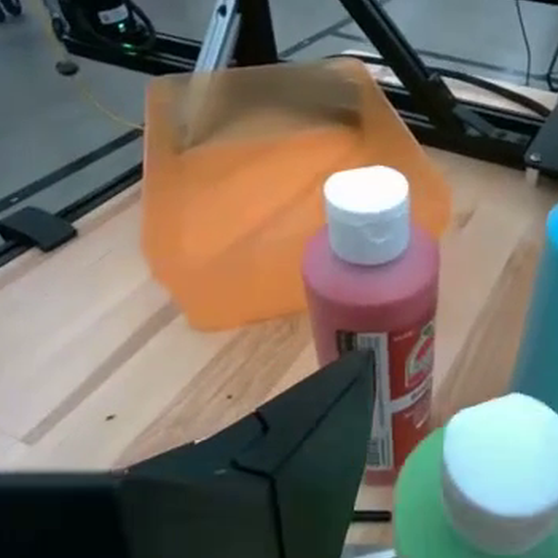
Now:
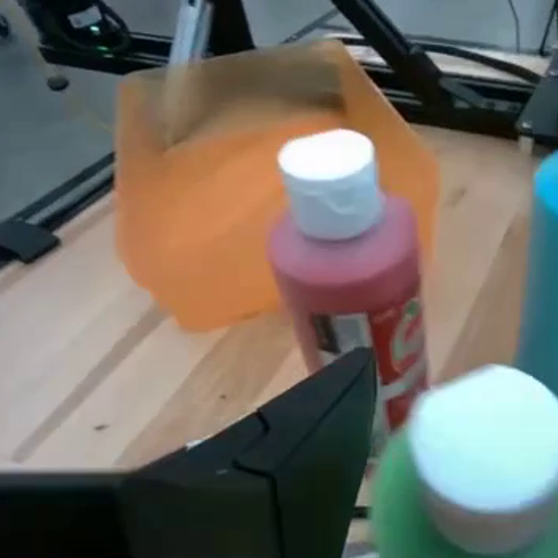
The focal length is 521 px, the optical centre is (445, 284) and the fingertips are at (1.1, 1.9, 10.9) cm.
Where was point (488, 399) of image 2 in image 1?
[508, 420]
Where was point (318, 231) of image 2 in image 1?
[350, 256]
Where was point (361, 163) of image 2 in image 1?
[397, 199]
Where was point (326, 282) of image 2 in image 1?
[353, 303]
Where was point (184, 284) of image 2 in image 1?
[202, 285]
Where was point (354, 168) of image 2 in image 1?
[391, 204]
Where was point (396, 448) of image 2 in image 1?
[418, 459]
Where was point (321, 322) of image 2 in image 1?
[345, 338]
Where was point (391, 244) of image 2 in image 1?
[416, 273]
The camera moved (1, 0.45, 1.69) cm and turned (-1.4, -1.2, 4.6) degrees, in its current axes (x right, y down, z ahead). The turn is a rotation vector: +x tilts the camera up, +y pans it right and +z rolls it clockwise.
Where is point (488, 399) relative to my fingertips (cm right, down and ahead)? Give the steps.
Same point in image 1: (508, 420)
Lens distortion: small
Without the rotation = (508, 420) rotated by (1.4, 1.2, -4.6) degrees = (529, 401)
Disparity in x = 529 − 488 = 41 px
Pixels from centre = 529 − 445 = 84 px
Depth = (focal length × move right − pixels from centre × move ahead) ÷ disparity = (521 × 1 − 84 × 1.69) ÷ 41 = (521 − 141.96) ÷ 41 = 379.04 ÷ 41 = 9.2 cm
Right of the camera = (x − centre x) × depth ÷ focal length = (488 − 445) × 9.2 ÷ 521 = 0.8 cm
Down from the camera = (y − centre y) × depth ÷ focal length = (399 − 284) × 9.2 ÷ 521 = 2.0 cm
From the fingertips = (right, down, depth) − fingertips = (0.8, 2.0, 9.2) − (1.1, 1.9, 10.9) = (-0.3, 0.1, -1.7) cm
Would closing now pinch that exact spot? yes
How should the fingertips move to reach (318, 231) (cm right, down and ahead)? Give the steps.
Same point in image 1: (350, 256)
Lens distortion: small
Without the rotation = (350, 256) rotated by (1.4, 1.2, -4.6) degrees = (359, 251)
Disparity in x = 359 − 318 = 41 px
Pixels from centre = 359 − 445 = -86 px
Depth = (focal length × move right − pixels from centre × move ahead) ÷ disparity = (521 × 1 − (-86) × 1.69) ÷ 41 = (521 − (-145.34)) ÷ 41 = 666.34 ÷ 41 = 16.3 cm
Right of the camera = (x − centre x) × depth ÷ focal length = (318 − 445) × 16.3 ÷ 521 = -4.0 cm
Down from the camera = (y − centre y) × depth ÷ focal length = (231 − 284) × 16.3 ÷ 521 = -1.7 cm
From the fingertips = (right, down, depth) − fingertips = (-4.0, -1.7, 16.3) − (1.1, 1.9, 10.9) = (-5.1, -3.6, 5.4) cm
Would closing now pinch that exact spot? no
